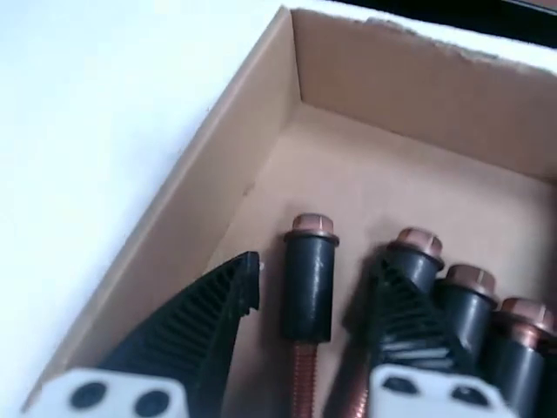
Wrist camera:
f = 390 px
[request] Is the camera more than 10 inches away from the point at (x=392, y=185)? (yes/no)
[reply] No
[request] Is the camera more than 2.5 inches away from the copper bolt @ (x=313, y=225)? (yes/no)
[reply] Yes
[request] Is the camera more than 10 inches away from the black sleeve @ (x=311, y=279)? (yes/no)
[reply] No
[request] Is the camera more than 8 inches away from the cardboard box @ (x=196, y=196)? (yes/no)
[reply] No
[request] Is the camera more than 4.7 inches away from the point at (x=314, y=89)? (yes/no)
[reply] Yes
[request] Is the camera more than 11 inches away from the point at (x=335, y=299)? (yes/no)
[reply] No
